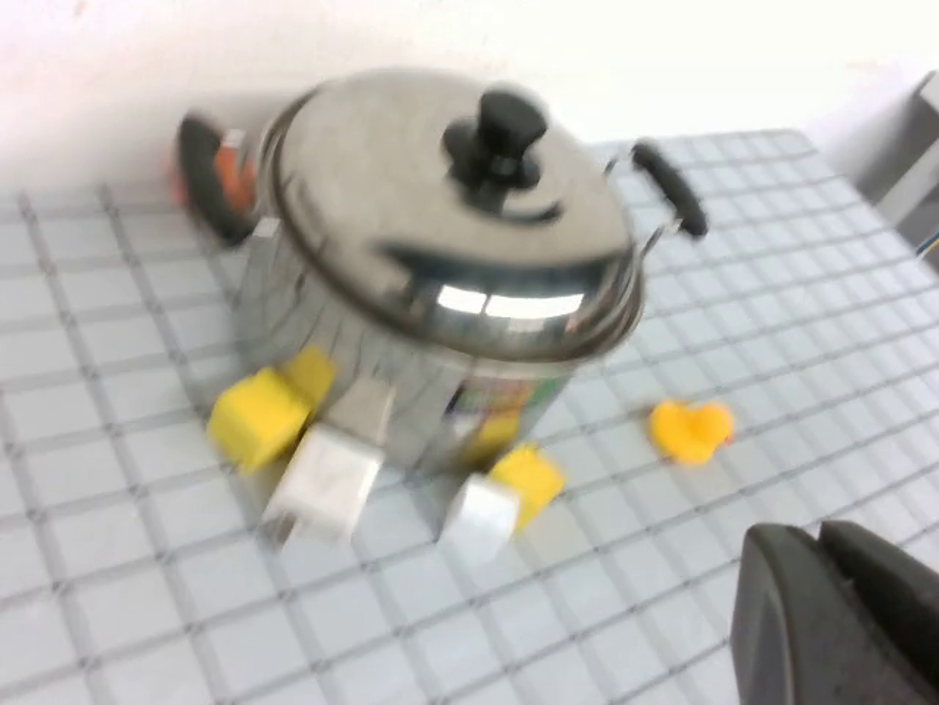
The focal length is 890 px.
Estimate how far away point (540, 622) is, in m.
0.462
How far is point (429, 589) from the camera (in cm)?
44.7
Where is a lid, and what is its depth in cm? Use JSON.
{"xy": [429, 190], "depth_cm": 41.5}
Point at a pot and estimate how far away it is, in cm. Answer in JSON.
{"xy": [442, 241], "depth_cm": 39.3}
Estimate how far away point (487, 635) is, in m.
0.445
